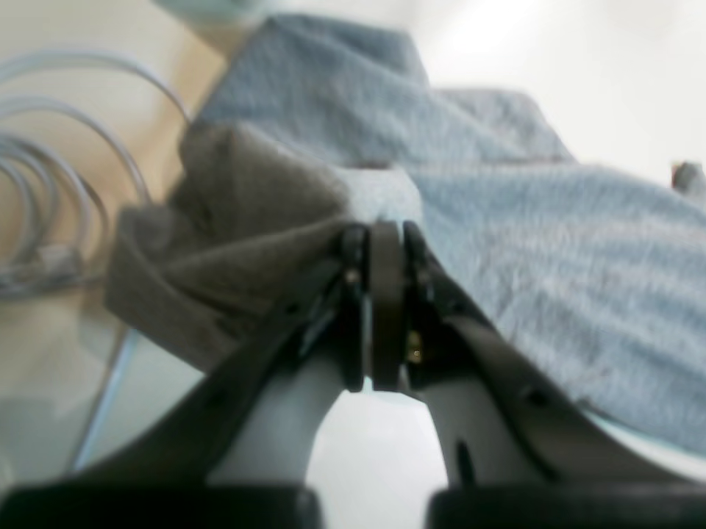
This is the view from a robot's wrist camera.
Q: Is the spot at x=17, y=50 more distant from the camera than 10 cm? Write 1 for yes and 0 for no.
A: 1
Q: So which is further, the spot at x=474, y=73 or the spot at x=84, y=146?
A: the spot at x=474, y=73
Q: What distance separates the spot at x=426, y=117 from the camera, in centimetres? Roughly is fine.
A: 24 cm
Q: Camera distance of the spot at x=104, y=405, in centimetres? Roughly is fine.
A: 22 cm
Q: Let me check the distance from the spot at x=104, y=405 to the spot at x=17, y=50. Give it in centimetres. Roughly is fine.
A: 21 cm
Q: What's the straight distance from the spot at x=474, y=73 over to the spot at x=109, y=37, in centimetres? Roughly is fine.
A: 24 cm
Q: Measure how far the spot at x=84, y=146 and the spot at x=359, y=119 are from each other. Give it in centimetres. Roughly is fine.
A: 16 cm
Q: Estimate how far from the lens the spot at x=109, y=37 is. Give it in centimetres. Roughly is fine.
A: 25 cm
